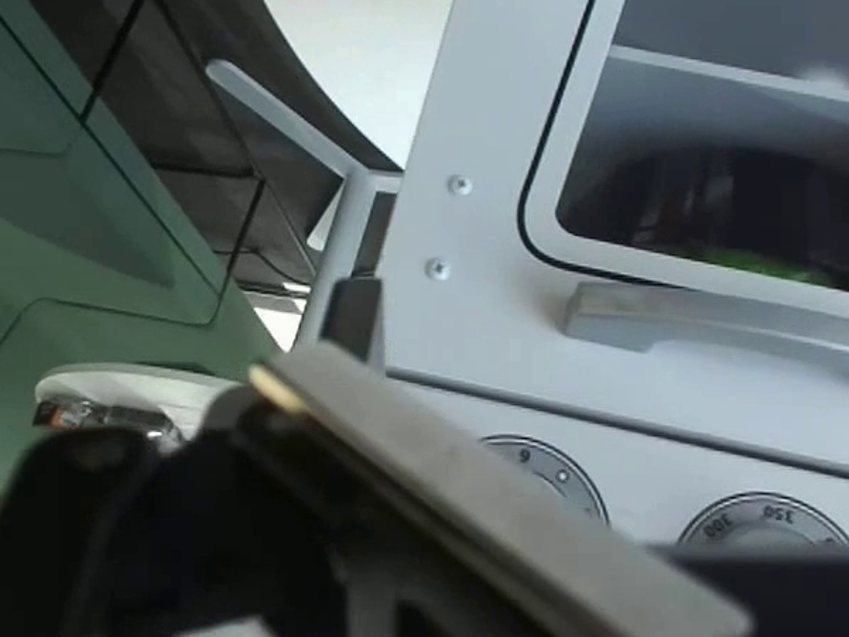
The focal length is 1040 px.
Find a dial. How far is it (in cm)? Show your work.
Position in the image: (750, 520)
Edge pixels: (694, 519), (829, 519)
Span in the image = 829 - 694 = 135 px
True span ≈ 4.2 cm
Distance = focal length * true span / span in the image = 1040 * 4.2 / 135 = 32.4 cm
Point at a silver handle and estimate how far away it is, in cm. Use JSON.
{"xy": [625, 315], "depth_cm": 32.8}
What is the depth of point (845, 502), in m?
0.323
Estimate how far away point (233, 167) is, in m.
2.588
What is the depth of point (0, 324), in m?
2.447
